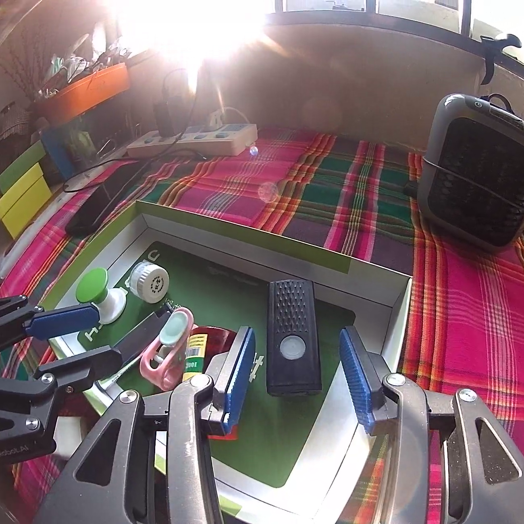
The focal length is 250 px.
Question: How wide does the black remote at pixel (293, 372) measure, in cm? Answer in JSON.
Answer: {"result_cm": 2.6}

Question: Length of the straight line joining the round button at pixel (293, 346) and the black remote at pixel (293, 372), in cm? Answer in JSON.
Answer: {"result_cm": 1.4}

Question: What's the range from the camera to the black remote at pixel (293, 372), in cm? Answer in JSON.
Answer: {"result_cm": 11.3}

